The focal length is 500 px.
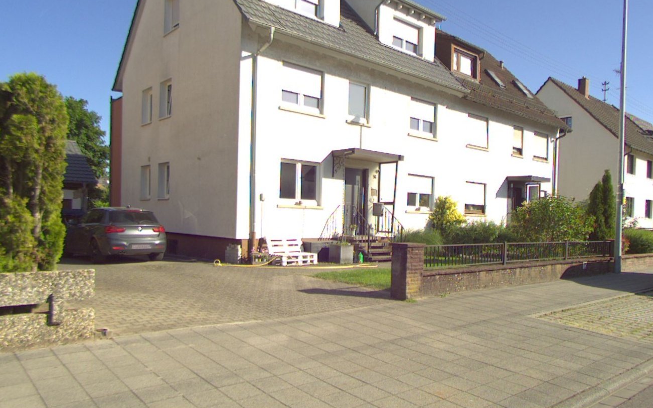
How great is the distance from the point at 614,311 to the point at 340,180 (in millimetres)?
8773

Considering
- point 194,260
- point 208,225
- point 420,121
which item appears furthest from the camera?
point 420,121

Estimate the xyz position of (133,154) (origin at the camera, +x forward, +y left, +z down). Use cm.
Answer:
(1893, 733, -180)

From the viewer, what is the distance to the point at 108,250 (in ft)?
39.8

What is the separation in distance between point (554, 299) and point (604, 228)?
8436 millimetres

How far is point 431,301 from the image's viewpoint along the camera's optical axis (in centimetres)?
830

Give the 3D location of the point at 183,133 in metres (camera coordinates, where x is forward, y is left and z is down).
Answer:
(15.70, 4.49, -2.13)

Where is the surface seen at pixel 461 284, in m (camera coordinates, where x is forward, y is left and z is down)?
(9.50, -2.57, 1.48)

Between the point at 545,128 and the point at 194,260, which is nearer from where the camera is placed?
the point at 194,260

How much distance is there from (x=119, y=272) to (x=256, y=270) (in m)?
2.92

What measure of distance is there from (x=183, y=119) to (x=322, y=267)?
6.78 meters

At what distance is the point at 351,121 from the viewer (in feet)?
52.1

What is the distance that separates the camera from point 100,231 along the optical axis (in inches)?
489

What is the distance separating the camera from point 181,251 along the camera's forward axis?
16.1 meters

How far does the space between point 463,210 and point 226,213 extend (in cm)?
1036

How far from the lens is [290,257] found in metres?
13.3

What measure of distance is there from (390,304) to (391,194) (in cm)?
904

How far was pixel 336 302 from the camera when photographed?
7.86 meters

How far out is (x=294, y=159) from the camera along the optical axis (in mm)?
14586

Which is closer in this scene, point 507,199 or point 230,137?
point 230,137

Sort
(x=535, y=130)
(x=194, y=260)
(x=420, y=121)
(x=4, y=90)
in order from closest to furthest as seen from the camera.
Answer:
1. (x=4, y=90)
2. (x=194, y=260)
3. (x=420, y=121)
4. (x=535, y=130)

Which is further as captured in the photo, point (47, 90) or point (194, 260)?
point (194, 260)

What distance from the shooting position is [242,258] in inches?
522
